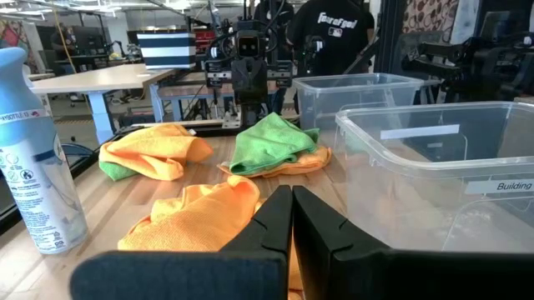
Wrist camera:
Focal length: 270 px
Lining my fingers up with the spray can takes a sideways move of 27.4 centimetres left.
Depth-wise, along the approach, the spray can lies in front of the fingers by 17.9 centimetres.
